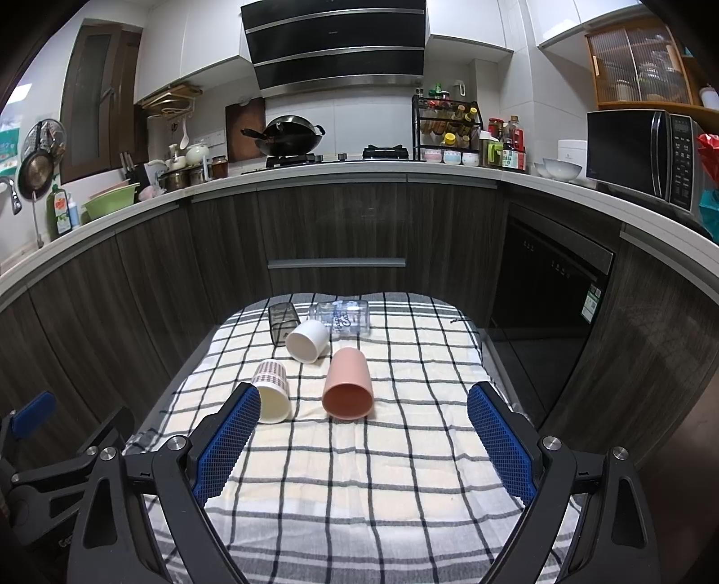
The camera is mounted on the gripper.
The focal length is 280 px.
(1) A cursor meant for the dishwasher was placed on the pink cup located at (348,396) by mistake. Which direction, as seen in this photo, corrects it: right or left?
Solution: right
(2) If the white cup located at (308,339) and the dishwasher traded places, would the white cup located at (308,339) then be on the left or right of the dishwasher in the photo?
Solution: right
